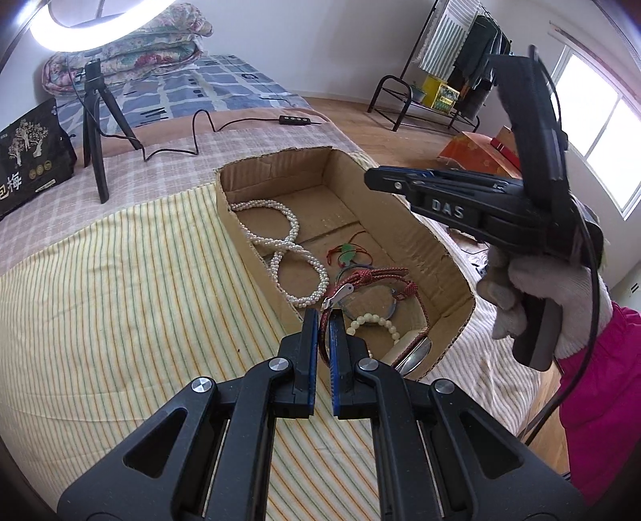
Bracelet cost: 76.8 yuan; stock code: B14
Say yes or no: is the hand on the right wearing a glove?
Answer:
Yes, the hand is wearing a grey glove.
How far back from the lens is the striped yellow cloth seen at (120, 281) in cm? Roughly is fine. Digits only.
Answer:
18
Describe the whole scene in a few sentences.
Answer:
A black gripper reaches over an open cardboard box holding beaded and corded jewellery, set on a striped cloth. On the right, a gloved hand in a bright pink sleeve holds another black gripper device. Behind them are a ring light, a folded quilt, a clothes rack and a bright window.
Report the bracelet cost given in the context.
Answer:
76.8 yuan
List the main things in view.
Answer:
Cardboard box, beaded strands, cords, grippers, gloved hand, ring light, striped cloth, folded quilt, clothes rack, window
